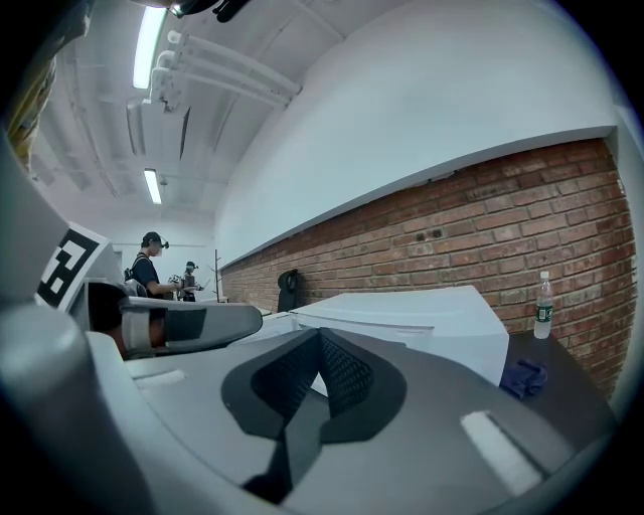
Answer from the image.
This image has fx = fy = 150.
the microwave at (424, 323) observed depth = 19.6 centimeters
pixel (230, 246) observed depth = 234.0 centimeters
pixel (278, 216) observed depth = 119.0 centimeters
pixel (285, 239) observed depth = 136.1 centimeters
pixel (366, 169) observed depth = 63.5 centimeters
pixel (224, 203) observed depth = 291.3 centimeters
